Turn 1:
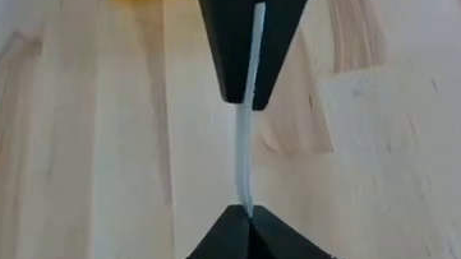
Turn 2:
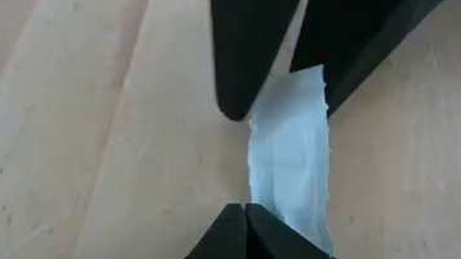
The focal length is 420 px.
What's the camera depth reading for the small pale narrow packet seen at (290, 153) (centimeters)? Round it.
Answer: 9 cm.
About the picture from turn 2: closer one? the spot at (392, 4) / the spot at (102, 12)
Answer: The spot at (392, 4).
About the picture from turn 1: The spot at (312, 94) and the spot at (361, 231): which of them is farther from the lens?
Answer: The spot at (312, 94).
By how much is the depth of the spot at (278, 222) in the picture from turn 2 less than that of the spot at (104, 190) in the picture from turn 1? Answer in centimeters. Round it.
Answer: 14 cm.
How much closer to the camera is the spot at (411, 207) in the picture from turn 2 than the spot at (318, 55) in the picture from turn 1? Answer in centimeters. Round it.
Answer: 16 cm.
